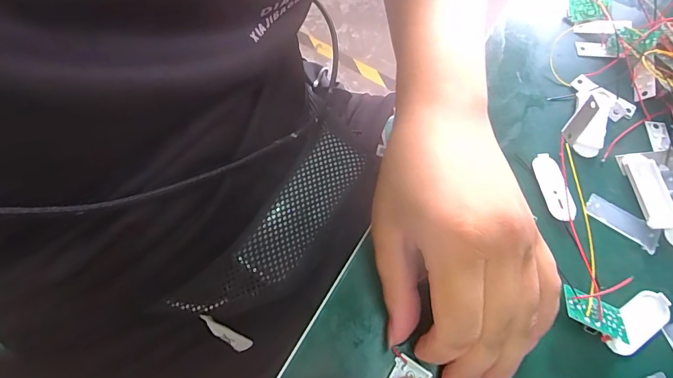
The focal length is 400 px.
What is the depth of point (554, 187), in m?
0.28
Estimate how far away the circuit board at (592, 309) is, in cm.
23.4
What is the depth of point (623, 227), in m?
0.27
